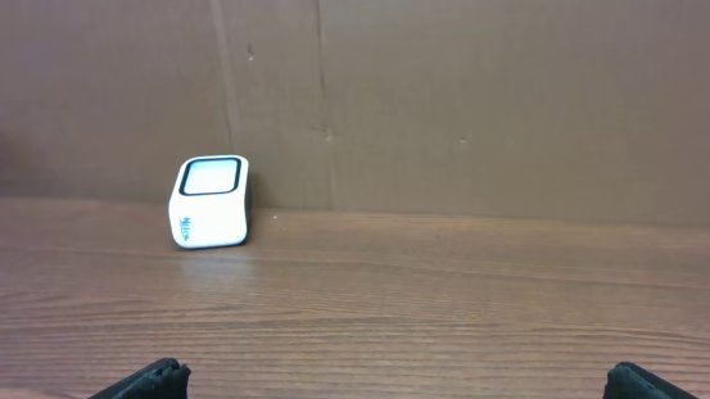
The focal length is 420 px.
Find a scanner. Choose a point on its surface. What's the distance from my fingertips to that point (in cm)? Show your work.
Where the fingertips would meet: pixel (406, 381), depth ≈ 9.5 cm
Scanner: pixel (211, 200), depth ≈ 51.5 cm
Ahead = object depth - fingertip depth = 51.5 - 9.5 = 42.0 cm
Right of the fingertips ≈ -24.3 cm
Down from the fingertips ≈ -7.0 cm
Distance = √(ahead² + right² + down²) = √(42.0² + (-24.3)² + (-7.0)²) = 49.0 cm
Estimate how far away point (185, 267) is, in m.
0.488
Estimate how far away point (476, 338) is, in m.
0.382
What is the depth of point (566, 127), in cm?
56.2
